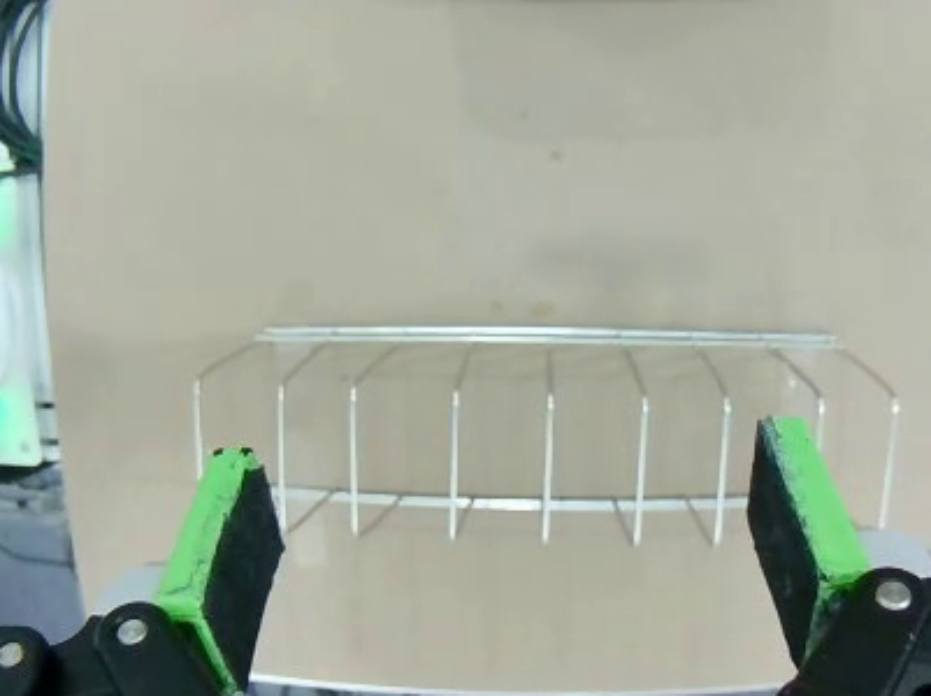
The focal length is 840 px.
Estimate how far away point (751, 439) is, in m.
0.43
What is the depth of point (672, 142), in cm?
42.7
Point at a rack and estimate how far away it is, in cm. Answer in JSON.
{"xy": [463, 421], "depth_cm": 43.2}
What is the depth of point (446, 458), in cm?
43.2
